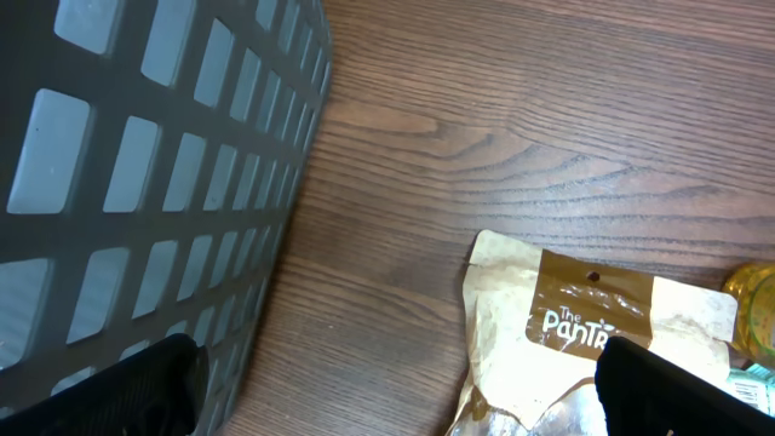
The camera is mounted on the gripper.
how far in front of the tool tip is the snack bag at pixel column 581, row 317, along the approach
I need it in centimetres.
11.6 cm in the pointing direction.
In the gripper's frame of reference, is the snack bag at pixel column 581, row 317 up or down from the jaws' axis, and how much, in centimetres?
In the gripper's own frame, the vertical correction needed to align with the snack bag at pixel column 581, row 317 is 8.5 cm down.
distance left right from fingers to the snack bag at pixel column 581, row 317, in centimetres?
Roughly 11.7 cm to the right for the snack bag at pixel column 581, row 317.
